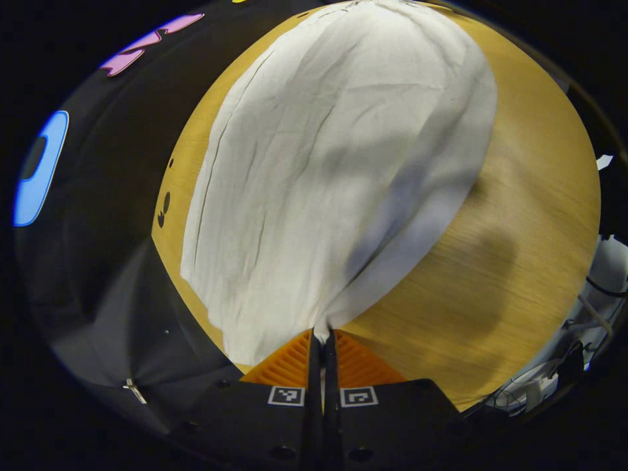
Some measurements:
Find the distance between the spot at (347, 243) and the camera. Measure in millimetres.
138 mm.
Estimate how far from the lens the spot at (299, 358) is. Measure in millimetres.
Close to 101 mm.
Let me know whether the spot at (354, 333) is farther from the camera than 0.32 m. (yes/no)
no
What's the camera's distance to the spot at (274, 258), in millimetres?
About 177 mm from the camera.
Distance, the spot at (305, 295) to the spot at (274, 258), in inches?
Estimated: 1.8 in.
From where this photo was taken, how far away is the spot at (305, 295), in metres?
The spot at (305, 295) sits about 0.156 m away.
